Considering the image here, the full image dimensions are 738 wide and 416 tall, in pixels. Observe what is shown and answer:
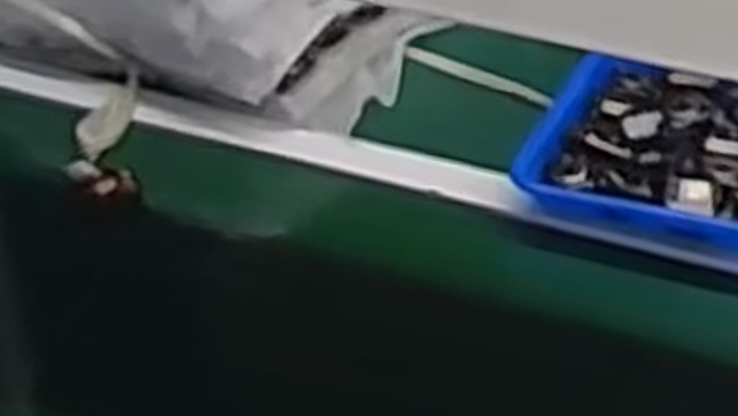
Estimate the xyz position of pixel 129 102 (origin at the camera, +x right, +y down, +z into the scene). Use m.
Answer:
(-0.185, -0.082, 1.104)

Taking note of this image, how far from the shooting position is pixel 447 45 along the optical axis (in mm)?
1157

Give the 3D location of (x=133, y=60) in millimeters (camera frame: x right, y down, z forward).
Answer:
(-181, -114, 1098)

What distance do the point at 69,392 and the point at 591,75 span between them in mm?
532

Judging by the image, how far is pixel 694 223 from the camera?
2.928 ft

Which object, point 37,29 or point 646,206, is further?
point 37,29

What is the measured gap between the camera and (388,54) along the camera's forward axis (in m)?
1.122

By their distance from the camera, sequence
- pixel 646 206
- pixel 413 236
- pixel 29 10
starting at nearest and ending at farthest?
pixel 646 206 < pixel 413 236 < pixel 29 10

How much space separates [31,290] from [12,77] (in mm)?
188

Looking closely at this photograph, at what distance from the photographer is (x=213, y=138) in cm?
104.2

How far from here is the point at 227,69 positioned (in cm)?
104.9

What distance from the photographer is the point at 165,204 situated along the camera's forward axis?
110.3cm

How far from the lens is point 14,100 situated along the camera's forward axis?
116.4 cm

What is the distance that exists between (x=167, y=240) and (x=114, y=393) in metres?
0.142

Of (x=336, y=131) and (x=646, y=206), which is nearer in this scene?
(x=646, y=206)

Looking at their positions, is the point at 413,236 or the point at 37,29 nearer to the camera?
the point at 413,236

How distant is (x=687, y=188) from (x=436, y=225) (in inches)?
7.70

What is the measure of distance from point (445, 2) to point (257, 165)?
26.52 inches

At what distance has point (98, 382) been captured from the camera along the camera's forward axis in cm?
122.2

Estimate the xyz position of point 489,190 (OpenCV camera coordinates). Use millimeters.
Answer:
(85, -12, 958)

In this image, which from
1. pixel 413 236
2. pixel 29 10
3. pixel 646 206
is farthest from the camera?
pixel 29 10

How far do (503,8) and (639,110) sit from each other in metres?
0.601

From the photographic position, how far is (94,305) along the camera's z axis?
122.7 centimetres
